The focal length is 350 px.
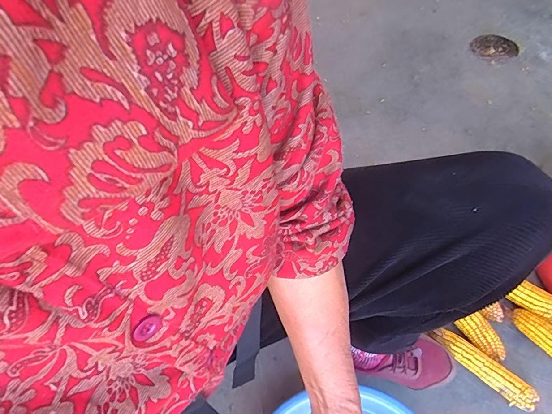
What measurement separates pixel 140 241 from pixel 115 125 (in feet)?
0.216

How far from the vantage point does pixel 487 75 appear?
3.390 feet

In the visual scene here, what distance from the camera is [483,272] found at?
28.0 centimetres

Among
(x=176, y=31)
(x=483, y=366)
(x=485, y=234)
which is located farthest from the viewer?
(x=483, y=366)

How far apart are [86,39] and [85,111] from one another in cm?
2.1

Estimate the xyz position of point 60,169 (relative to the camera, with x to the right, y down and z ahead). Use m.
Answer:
(-0.064, -0.011, 0.109)

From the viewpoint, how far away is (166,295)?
18.5 cm

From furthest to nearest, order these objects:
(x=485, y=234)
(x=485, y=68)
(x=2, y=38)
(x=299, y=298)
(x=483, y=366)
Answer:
(x=485, y=68), (x=483, y=366), (x=299, y=298), (x=485, y=234), (x=2, y=38)

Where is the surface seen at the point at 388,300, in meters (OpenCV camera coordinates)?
(0.109, 0.090, 0.327)

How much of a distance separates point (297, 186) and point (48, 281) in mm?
155

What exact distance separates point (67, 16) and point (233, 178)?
0.099 metres

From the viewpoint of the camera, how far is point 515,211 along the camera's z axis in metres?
0.254

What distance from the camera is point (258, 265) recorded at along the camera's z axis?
0.780 ft

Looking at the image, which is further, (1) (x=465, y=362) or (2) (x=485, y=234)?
(1) (x=465, y=362)

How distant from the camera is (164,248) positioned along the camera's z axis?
171 mm

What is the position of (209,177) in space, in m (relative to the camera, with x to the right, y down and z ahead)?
(-0.034, -0.015, 0.183)

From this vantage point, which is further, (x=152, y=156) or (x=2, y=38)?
(x=152, y=156)

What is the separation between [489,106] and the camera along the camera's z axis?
38.06 inches

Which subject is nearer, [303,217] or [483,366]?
[303,217]

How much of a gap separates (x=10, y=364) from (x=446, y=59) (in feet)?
4.249

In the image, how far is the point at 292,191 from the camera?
25.2 centimetres

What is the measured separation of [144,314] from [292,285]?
16.2cm

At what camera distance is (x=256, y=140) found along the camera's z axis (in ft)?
0.573
